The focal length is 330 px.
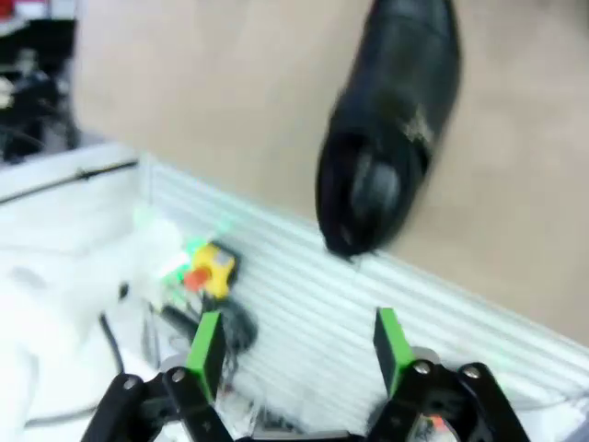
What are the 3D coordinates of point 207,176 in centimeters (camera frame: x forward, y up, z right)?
(42.6, 6.7, -11.2)

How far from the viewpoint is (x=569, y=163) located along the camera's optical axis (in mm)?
220

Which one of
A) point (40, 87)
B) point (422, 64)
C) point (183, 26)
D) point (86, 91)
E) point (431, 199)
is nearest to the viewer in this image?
point (422, 64)

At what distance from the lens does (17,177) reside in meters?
1.265

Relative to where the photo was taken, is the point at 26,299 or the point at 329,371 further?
the point at 329,371

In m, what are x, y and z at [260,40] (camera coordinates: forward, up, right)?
(0.323, 0.203, -0.035)

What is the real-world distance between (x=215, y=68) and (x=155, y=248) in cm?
40.0

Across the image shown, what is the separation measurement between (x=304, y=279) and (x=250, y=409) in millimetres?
440

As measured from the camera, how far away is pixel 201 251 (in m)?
0.618

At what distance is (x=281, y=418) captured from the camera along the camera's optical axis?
0.762 meters

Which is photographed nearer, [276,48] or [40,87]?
[276,48]

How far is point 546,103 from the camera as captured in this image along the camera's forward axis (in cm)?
21.5

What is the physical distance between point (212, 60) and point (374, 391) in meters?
0.627

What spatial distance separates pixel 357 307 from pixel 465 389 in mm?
462

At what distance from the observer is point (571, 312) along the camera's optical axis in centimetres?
25.3

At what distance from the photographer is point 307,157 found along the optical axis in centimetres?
34.7

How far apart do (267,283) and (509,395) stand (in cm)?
50.0

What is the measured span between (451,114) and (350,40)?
0.117 metres

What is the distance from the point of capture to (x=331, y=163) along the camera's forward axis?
22.9 cm

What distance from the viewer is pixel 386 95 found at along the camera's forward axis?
0.688 ft

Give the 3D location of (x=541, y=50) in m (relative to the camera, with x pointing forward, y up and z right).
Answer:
(0.200, 0.152, 0.212)

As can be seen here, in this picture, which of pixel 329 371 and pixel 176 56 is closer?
pixel 176 56

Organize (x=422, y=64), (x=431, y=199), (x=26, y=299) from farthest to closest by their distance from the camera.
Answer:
1. (x=26, y=299)
2. (x=431, y=199)
3. (x=422, y=64)
